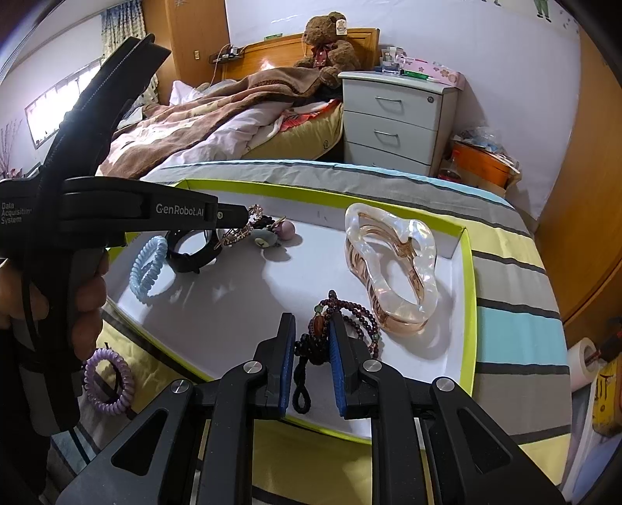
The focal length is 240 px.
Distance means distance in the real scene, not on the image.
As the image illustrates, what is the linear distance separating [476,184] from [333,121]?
2.170ft

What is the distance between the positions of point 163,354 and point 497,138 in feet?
4.438

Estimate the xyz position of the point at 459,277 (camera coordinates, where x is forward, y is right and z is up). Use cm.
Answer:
(14.2, 10.4, -1.1)

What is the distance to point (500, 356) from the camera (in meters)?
0.114

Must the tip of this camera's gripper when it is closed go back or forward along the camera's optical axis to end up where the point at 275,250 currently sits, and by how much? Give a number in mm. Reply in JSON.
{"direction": "forward", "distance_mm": 60}

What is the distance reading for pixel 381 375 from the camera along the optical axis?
7.0 cm

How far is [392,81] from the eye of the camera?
61.7 cm

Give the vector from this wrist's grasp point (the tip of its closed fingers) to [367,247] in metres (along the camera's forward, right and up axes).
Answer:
(0.009, 0.033, 0.044)

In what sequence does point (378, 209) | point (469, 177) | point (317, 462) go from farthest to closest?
point (469, 177) > point (378, 209) > point (317, 462)

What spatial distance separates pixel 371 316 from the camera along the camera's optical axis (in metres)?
0.138

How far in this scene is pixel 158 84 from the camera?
62.23 inches

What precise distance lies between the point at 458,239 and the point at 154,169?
2.105 feet

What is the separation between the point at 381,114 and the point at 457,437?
94.6 cm

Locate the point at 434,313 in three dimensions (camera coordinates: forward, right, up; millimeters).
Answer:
(143, 84, -35)

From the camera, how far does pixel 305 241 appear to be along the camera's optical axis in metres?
0.193

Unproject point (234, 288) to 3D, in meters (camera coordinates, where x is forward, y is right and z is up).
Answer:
(0.167, -0.054, -0.020)

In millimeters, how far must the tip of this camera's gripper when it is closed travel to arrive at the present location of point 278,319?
29

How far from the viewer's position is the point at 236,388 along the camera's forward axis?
64mm

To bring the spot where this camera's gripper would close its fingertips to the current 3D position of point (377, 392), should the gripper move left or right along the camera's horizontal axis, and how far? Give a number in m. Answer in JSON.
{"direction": "right", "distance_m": 0.020}

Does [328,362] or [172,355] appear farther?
[328,362]

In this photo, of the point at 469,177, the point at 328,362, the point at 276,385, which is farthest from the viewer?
the point at 469,177

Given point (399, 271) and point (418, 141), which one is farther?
point (418, 141)

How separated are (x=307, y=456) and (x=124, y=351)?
0.150 metres

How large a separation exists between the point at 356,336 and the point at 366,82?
35.53 inches

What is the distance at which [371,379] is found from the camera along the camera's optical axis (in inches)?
2.70

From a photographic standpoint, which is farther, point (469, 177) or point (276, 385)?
point (469, 177)

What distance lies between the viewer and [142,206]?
2.80 inches
